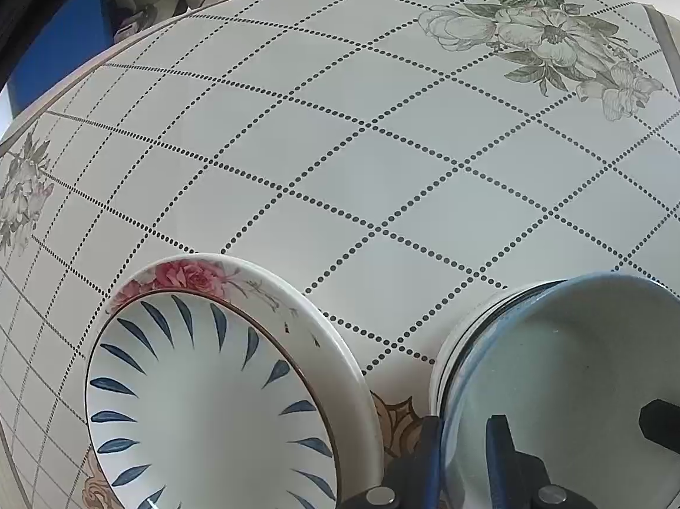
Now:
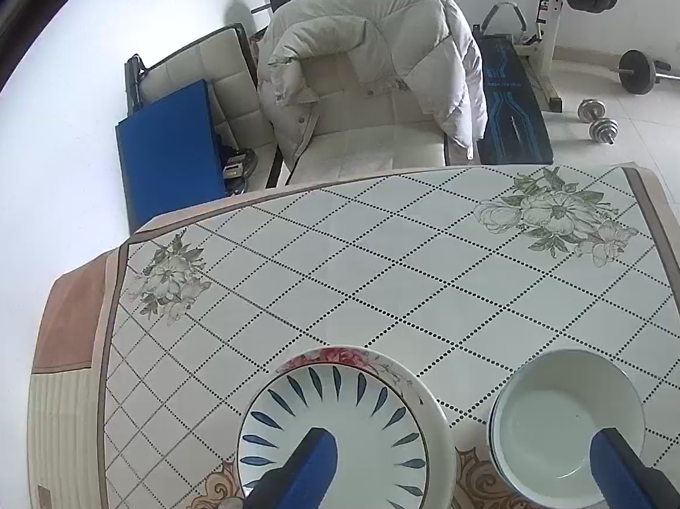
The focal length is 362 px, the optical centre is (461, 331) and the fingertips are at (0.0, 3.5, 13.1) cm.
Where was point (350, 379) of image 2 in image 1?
[203, 316]
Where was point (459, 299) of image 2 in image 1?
[384, 149]
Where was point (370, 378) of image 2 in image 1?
[229, 313]
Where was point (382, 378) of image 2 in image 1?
[245, 311]
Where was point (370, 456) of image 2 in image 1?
[253, 432]
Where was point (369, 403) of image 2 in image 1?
[236, 350]
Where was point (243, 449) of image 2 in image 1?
[94, 434]
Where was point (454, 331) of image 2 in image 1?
[373, 206]
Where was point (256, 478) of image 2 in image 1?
[125, 467]
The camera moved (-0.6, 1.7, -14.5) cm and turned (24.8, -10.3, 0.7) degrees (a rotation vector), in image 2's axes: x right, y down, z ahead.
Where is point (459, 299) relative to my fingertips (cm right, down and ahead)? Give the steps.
Match in image 1: (384, 149)
Lens distortion: too large to triangulate
Depth by eye ≈ 36.8 cm
Right of the camera = (x - centre x) × depth / focal length = (459 - 461) × 36.8 / 362 = -0.2 cm
Down from the camera = (y - centre y) × depth / focal length = (299 - 331) × 36.8 / 362 = -3.3 cm
From the fingertips = (right, down, depth) - fingertips = (-0.2, -3.3, 36.8) - (0.0, 3.5, 13.1) = (-0.2, -6.8, 23.7) cm
If I closed now, would that point be between the fingertips? no
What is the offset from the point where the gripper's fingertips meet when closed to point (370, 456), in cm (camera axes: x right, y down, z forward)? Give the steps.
Match in image 1: (253, 432)
Lens distortion: large, but it has little effect on this depth
With the camera's turn undone = (253, 432) rotated by (-24.8, 10.3, -0.7) degrees = (297, 620)
Disparity in y = 620 - 456 = 164 px
Pixels from centre = 620 - 331 = 289 px
Depth = (focal length × move down - pixels from centre × move ahead) / disparity = (362 × 1.7 - 289 × (-14.5)) / 164 = (615.4 - (-4190.5)) / 164 = 4805.9 / 164 = 29.3 cm
Right of the camera ≈ -7.9 cm
Down from the camera ≈ 10.9 cm
From the fingertips = (right, down, depth) - fingertips = (-7.9, 10.9, 29.3) - (0.0, 3.5, 13.1) = (-7.9, 7.4, 16.2) cm
If I closed now, would that point be between the fingertips? no
